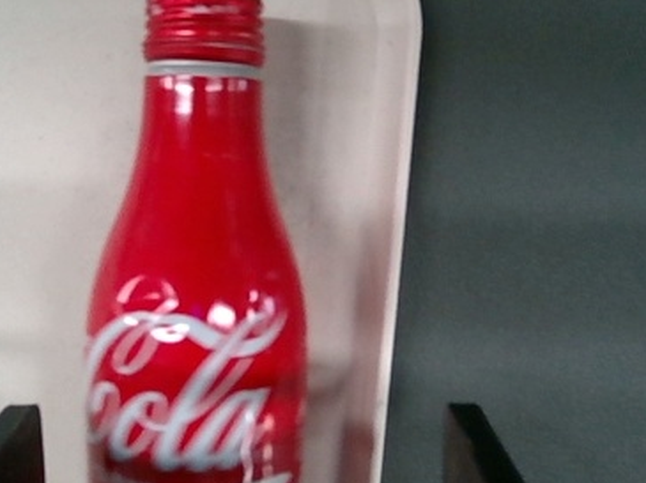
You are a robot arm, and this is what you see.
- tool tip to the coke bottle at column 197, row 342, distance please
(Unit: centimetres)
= 3.1
